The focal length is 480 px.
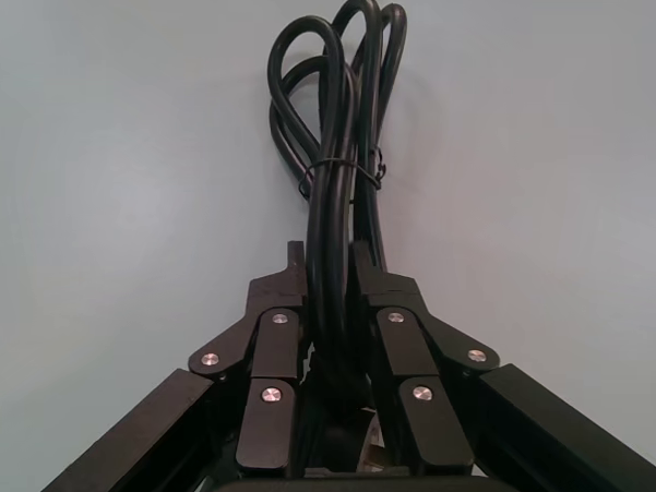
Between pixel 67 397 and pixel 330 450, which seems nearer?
pixel 330 450

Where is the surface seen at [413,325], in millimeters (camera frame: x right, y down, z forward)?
(21, 20, 118)

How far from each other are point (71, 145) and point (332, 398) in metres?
0.163

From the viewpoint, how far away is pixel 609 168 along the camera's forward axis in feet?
0.601

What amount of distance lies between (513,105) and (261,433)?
0.170 metres

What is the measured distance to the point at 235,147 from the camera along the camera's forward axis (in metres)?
0.201

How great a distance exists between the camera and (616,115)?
0.631ft

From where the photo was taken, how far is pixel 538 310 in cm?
16.4

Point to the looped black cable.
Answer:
[335, 128]

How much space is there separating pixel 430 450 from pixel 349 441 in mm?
63

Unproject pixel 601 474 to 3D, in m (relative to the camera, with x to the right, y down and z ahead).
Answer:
(0.044, 0.037, 0.078)

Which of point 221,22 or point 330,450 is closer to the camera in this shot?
point 330,450

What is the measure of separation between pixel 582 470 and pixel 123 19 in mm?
266

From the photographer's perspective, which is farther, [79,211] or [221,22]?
[221,22]

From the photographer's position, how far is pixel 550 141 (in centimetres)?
19.0

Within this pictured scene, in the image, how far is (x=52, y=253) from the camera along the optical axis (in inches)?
7.34

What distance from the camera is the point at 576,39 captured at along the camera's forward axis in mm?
210

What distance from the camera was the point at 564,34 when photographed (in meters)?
0.211
